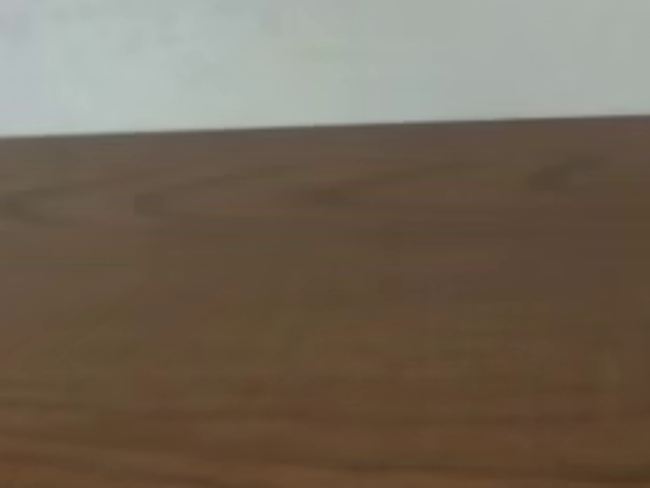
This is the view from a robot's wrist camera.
Q1. Which of the spot at (177, 7) and the spot at (259, 239) is at the greater distance from the camera?
A: the spot at (177, 7) B: the spot at (259, 239)
A1. A

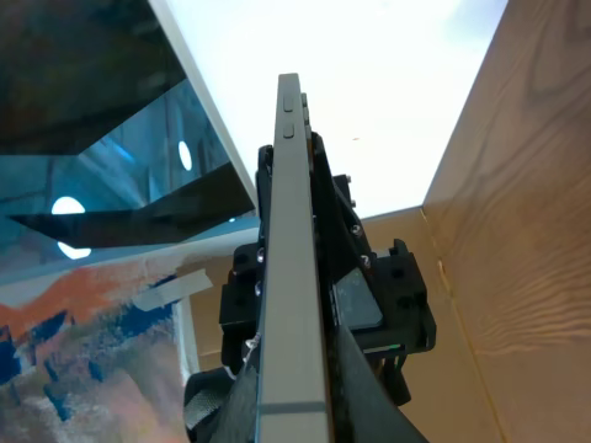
Q2. Which of the spot at (8, 167) and the spot at (585, 44) is at the greater distance from the camera?
A: the spot at (585, 44) B: the spot at (8, 167)
A2. B

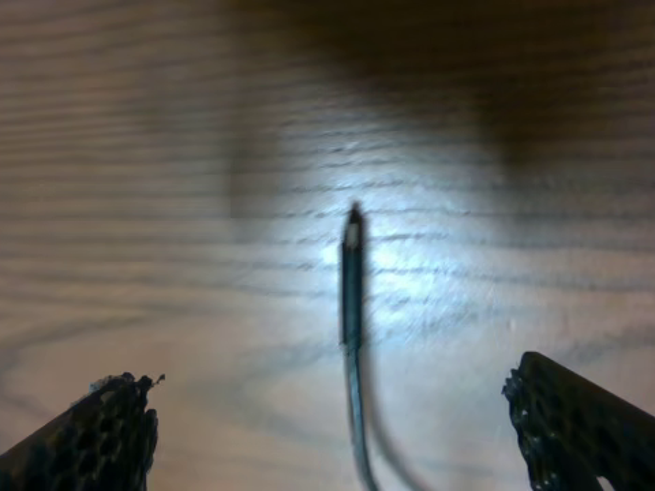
Q3. Which of the spot at (49, 411) and the spot at (371, 59) is at the greater distance from the camera?
A: the spot at (49, 411) B: the spot at (371, 59)
A3. A

